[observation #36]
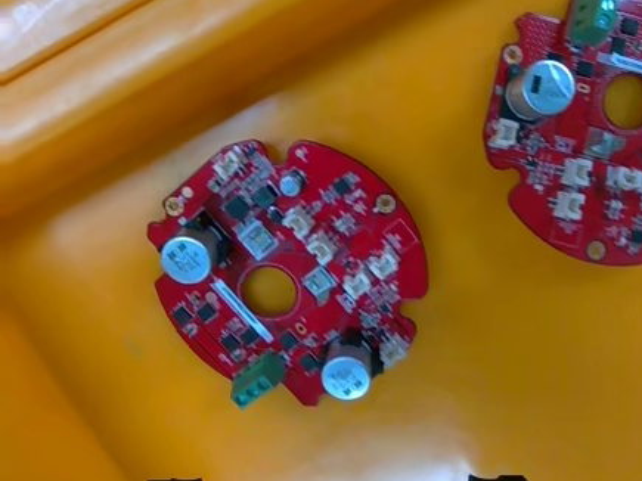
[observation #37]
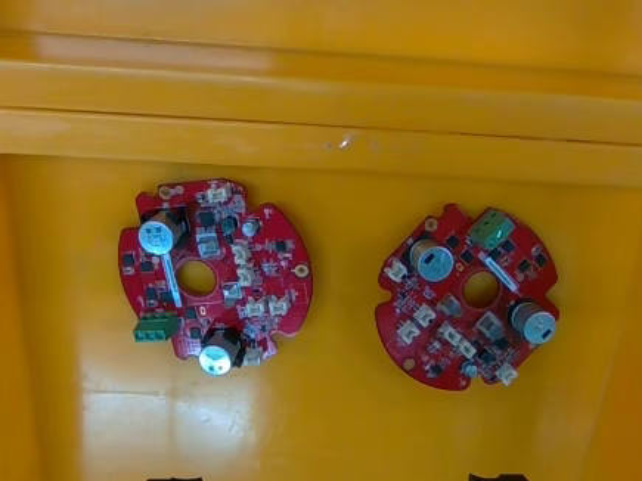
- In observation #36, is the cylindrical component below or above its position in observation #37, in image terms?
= above
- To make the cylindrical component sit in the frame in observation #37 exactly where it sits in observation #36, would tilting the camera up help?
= no
